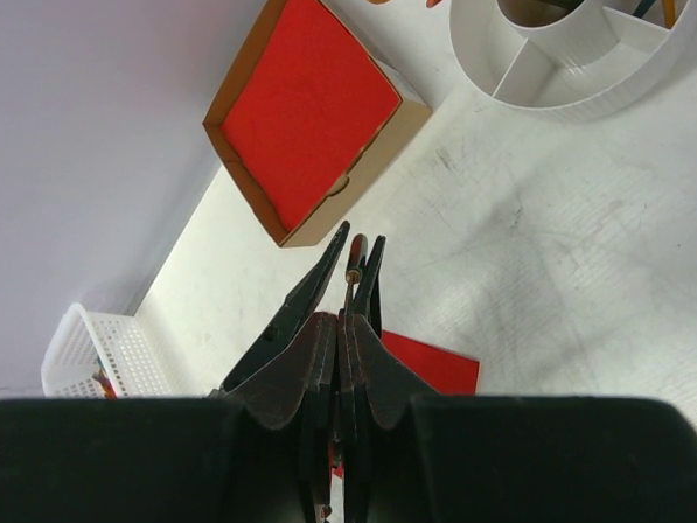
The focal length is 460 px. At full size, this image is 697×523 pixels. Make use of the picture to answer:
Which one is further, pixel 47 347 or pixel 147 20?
pixel 47 347

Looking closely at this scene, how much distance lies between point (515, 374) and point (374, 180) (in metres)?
0.24

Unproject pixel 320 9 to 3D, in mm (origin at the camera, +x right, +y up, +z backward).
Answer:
(-29, 261, -472)

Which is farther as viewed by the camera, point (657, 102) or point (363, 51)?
point (363, 51)

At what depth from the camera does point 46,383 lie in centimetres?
85.1

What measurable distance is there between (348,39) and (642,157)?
28.9cm

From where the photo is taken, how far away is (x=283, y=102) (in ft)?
1.71

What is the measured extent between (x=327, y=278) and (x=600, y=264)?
240 mm

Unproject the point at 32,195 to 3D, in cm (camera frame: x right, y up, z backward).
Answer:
(-37.3, 7.8, -52.8)

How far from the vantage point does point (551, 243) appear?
1.293 ft

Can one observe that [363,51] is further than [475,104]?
Yes

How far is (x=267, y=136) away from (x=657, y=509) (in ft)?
1.81

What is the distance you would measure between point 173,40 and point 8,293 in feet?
1.45

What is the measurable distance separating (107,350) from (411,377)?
0.75 m

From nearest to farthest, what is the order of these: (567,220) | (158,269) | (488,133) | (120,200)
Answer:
(567,220) → (488,133) → (120,200) → (158,269)

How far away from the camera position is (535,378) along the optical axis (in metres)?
0.41

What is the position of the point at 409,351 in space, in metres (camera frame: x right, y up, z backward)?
(0.064, -0.095, -0.487)

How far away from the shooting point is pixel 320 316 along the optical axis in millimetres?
135

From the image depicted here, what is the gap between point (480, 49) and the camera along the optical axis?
0.35 m

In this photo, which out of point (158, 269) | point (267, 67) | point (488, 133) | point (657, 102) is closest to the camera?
point (657, 102)

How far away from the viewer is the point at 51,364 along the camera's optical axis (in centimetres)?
84.7

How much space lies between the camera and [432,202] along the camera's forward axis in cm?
45.8

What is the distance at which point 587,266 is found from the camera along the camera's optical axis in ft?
1.24
